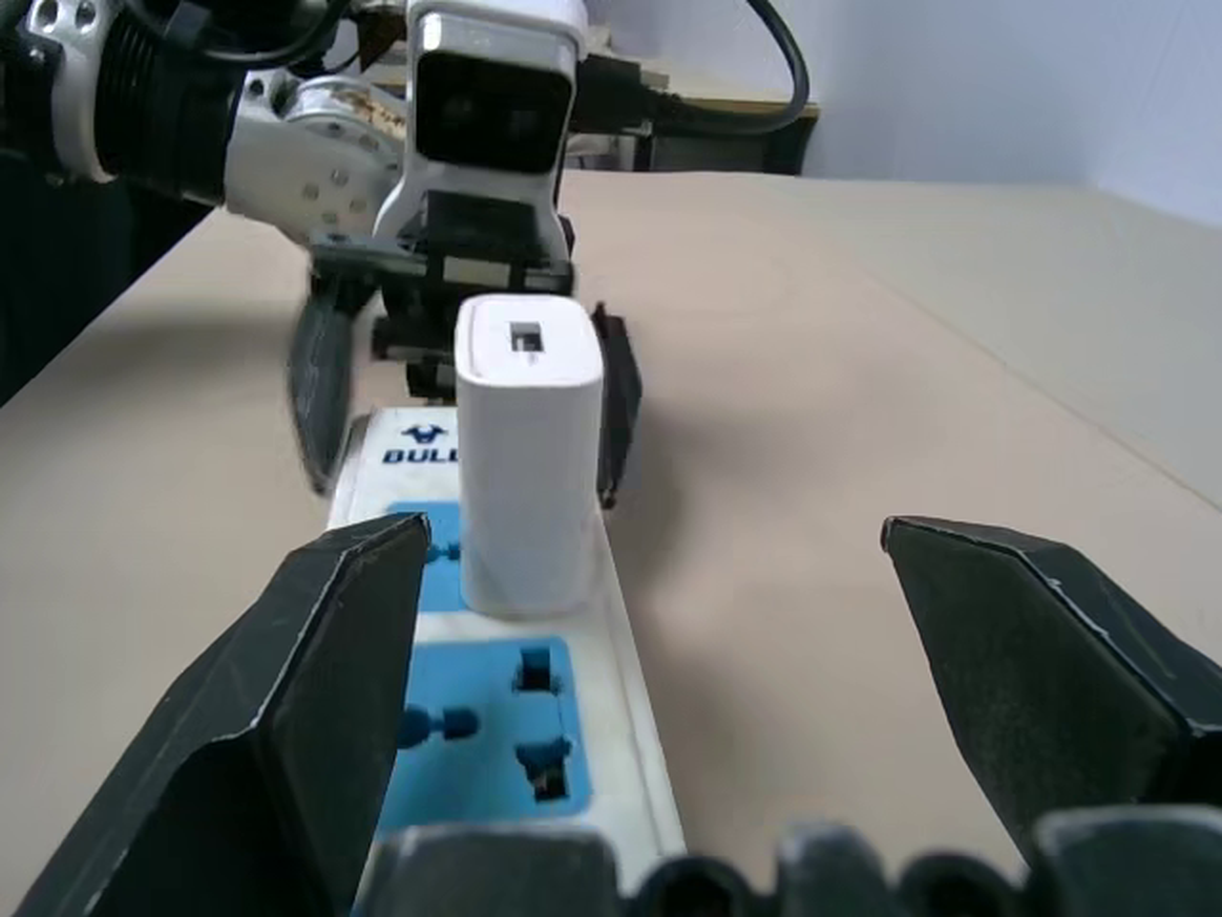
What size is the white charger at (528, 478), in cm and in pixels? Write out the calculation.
Real size ≈ 6.0 cm
Opposite edges: (528, 297), (528, 616)
Size in pixels = 616 − 297 = 319 px
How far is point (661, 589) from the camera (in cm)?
19.5
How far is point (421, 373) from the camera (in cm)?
24.3
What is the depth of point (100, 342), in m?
0.304
